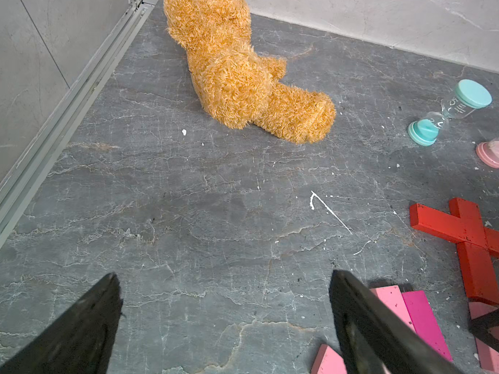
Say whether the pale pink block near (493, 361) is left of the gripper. No.
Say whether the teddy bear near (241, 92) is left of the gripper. No.
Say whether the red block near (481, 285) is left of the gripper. No.
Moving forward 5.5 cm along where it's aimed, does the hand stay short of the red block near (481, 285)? Yes.
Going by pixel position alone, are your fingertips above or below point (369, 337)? In the picture, the fingertips are above point (369, 337).
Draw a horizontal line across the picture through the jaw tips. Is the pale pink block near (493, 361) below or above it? The pale pink block near (493, 361) appears below the jaw tips in the picture.
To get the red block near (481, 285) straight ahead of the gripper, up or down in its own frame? It's down.
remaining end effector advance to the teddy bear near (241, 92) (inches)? About 6.2 in, forward only.
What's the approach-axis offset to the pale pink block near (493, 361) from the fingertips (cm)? 6.8 cm more.
